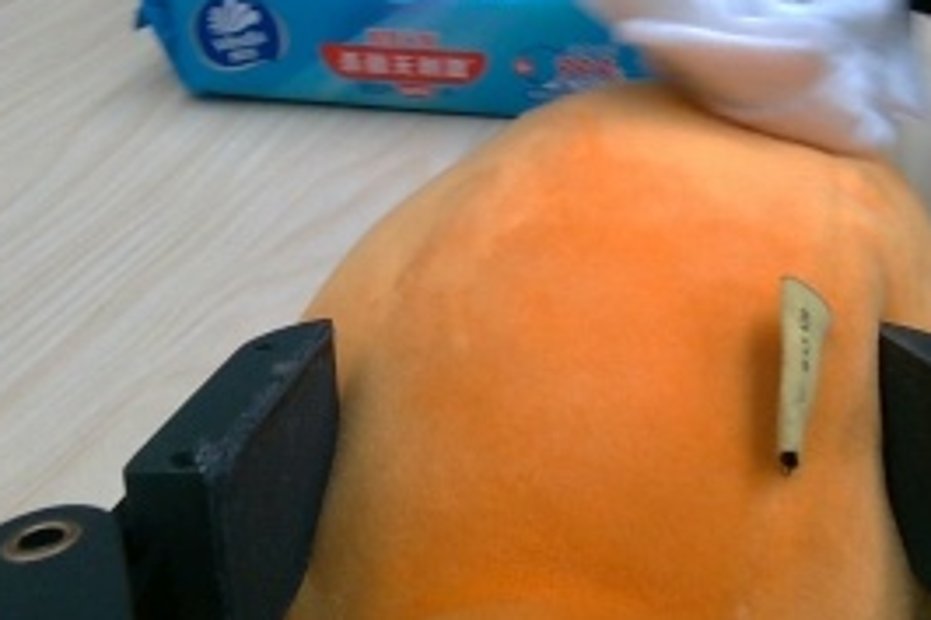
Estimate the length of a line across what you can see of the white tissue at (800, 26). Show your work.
True span ~ 4.3 cm
Endpoints: (618, 35), (908, 22)
Apparent span = sqrt((908 - 618)**2 + (35 - 22)**2) = 290 px
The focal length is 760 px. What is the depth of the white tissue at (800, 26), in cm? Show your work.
Distance from the camera = focal length * true span / apparent span = 760 * 4.3 / 290 = 11.3 cm
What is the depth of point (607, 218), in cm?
8.6
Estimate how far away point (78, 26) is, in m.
0.35
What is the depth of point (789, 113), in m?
0.10
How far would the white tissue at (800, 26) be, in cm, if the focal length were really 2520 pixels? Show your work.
Distance from the camera = focal length * true span / apparent span = 2520 * 4.3 / 290 = 37.4 cm
